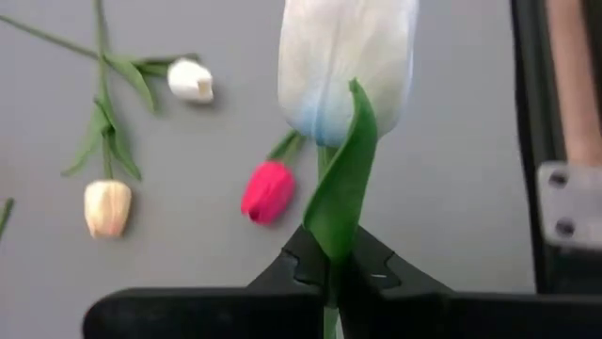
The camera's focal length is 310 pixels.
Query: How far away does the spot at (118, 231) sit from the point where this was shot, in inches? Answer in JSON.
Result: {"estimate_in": 9.7}
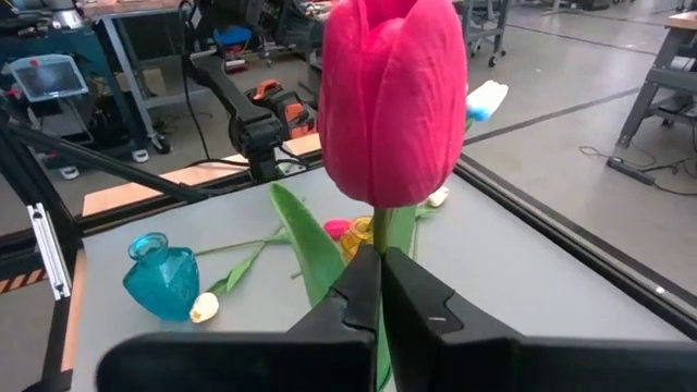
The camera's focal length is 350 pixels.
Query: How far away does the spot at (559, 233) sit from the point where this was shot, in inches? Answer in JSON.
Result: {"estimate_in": 22.8}
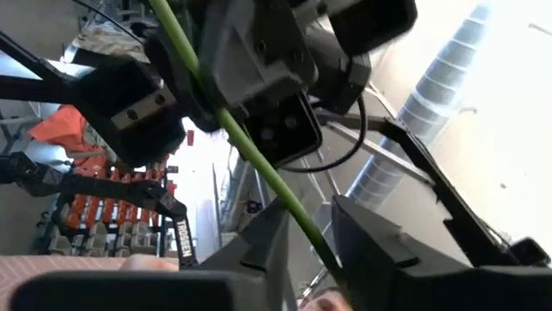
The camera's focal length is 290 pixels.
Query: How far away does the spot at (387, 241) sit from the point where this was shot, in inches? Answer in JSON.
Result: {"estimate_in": 2.6}
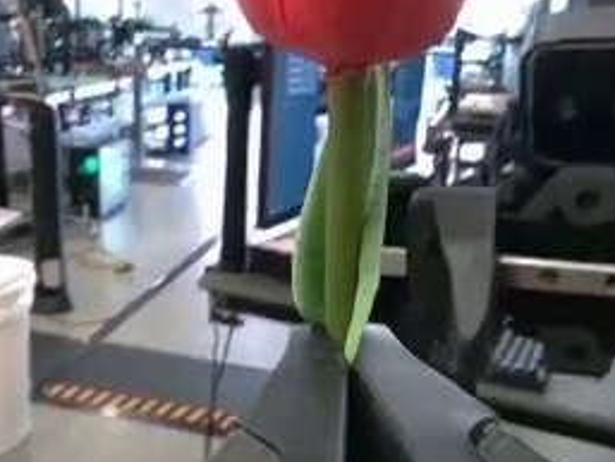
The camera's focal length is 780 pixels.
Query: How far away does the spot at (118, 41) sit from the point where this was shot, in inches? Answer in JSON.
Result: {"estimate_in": 203.5}
